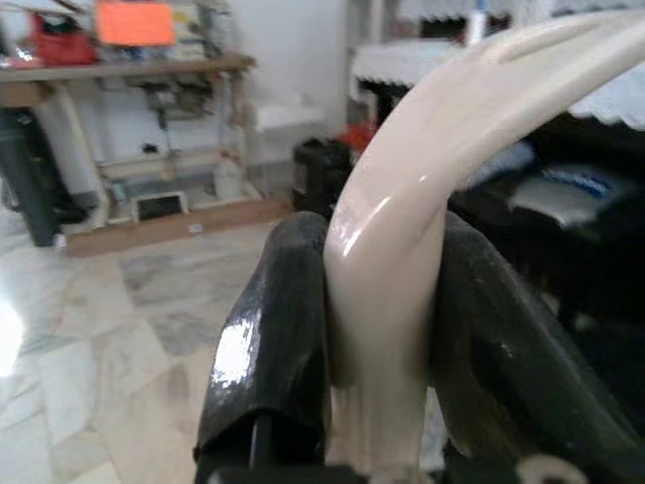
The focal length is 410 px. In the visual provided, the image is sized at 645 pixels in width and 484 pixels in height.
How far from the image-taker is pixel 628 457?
0.237ft

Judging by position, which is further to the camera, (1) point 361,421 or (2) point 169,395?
(2) point 169,395

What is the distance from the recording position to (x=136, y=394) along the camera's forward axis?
1.03 metres

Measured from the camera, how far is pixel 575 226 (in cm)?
83.4

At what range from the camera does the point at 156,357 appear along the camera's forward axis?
1.14 metres

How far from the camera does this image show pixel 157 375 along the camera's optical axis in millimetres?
1081

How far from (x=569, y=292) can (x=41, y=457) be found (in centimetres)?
122.1

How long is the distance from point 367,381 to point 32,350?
1427 millimetres

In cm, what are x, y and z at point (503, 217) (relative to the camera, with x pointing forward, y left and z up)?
(96.3, -43.0, 4.5)

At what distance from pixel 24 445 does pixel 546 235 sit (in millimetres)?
1252

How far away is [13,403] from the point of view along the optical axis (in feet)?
3.33

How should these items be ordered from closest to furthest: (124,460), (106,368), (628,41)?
1. (628,41)
2. (124,460)
3. (106,368)

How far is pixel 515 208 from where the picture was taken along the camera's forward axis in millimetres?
906

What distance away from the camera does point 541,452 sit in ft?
0.24

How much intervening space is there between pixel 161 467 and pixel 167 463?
1.3 cm

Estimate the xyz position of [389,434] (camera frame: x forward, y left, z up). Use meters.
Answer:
(0.084, -0.014, -0.041)

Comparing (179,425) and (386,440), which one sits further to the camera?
(179,425)

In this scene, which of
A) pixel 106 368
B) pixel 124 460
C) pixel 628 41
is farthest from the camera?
pixel 106 368

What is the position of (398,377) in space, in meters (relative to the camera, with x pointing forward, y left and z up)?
(0.075, -0.014, -0.026)

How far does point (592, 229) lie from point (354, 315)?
934 mm

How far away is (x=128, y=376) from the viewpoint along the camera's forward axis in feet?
3.54

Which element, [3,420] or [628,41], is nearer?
[628,41]

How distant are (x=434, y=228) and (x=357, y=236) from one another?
12 mm
